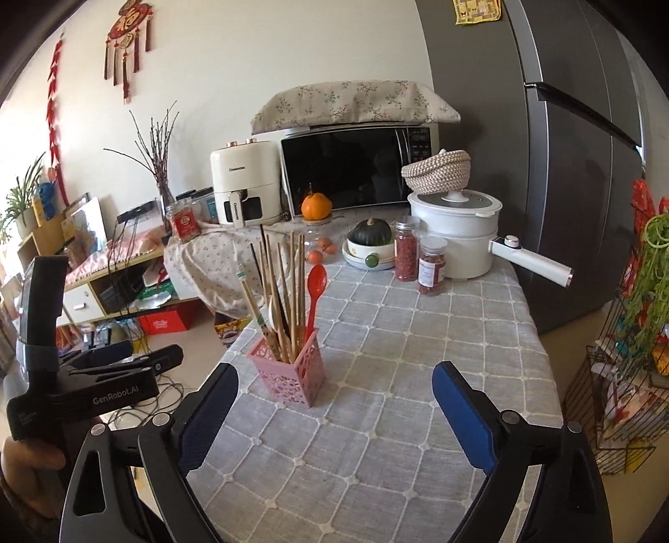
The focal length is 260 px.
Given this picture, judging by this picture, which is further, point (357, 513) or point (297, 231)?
point (297, 231)

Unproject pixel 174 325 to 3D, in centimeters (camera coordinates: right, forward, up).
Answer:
(-75.4, 102.9, -14.6)

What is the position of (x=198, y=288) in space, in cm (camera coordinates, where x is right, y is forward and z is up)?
(-48.0, 80.9, 1.9)

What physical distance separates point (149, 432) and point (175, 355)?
15.0 centimetres

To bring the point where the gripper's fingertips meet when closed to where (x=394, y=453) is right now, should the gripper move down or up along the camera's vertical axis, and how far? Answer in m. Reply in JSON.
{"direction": "down", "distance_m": 0.164}

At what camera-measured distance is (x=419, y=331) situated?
45.7cm

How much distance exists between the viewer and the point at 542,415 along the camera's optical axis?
25.1 cm

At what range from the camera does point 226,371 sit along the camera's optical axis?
100 mm

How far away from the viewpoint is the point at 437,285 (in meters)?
0.52

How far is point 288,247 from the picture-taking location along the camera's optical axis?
79.5 centimetres

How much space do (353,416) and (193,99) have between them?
1.22 metres

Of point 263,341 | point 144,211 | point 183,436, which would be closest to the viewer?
point 183,436

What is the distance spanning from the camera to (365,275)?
0.64 meters

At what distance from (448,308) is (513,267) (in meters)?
0.32

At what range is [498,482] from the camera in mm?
43

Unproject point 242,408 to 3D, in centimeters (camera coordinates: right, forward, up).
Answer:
(-14.7, 35.5, -17.9)

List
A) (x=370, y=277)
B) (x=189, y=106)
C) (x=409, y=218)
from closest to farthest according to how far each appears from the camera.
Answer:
(x=409, y=218)
(x=370, y=277)
(x=189, y=106)

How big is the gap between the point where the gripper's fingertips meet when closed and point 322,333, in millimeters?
362

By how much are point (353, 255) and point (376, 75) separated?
790 millimetres

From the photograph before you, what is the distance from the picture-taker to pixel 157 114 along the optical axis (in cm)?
70.8

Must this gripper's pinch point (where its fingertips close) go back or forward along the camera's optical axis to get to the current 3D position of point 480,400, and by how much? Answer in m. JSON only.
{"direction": "back", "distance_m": 0.052}

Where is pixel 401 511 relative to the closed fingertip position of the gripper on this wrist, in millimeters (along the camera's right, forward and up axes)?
(71, 73, -204)

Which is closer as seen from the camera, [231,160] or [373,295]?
[373,295]

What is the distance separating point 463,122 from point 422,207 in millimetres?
509

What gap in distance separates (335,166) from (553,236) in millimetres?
652

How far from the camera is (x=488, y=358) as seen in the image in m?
0.37
